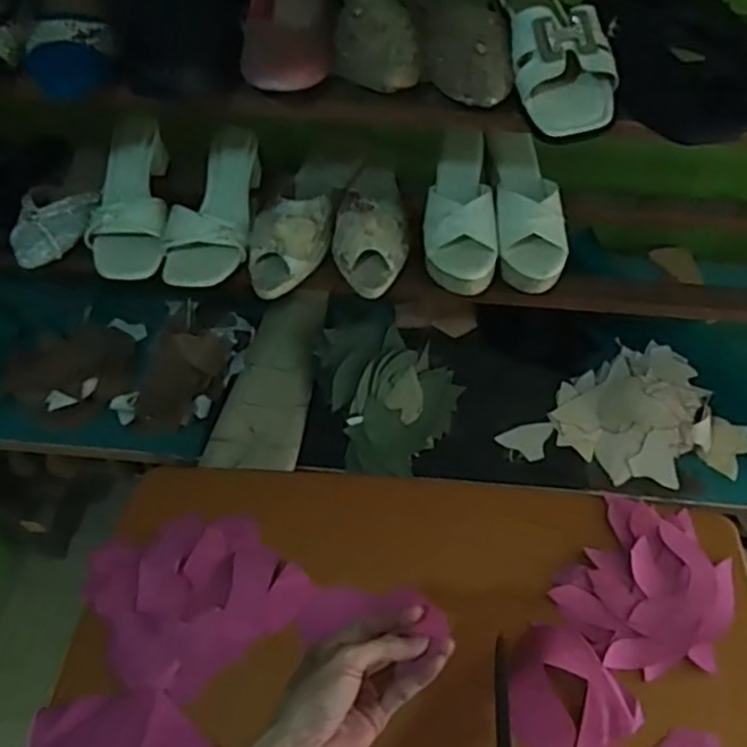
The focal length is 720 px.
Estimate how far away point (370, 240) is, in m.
0.832
